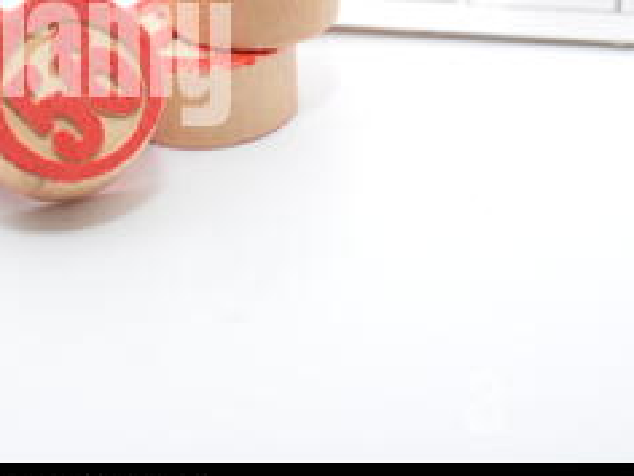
Looking at this photo, what's the depth of the blurred wooden token @ 63,95?
That's 28.9 cm.
